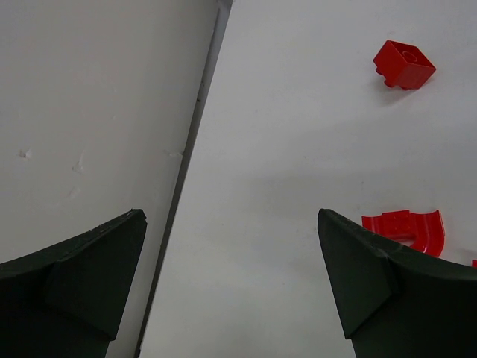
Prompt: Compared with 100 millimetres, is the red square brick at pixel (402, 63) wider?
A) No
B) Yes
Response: A) No

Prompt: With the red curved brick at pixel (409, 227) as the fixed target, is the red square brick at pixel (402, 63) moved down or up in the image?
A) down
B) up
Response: A) down

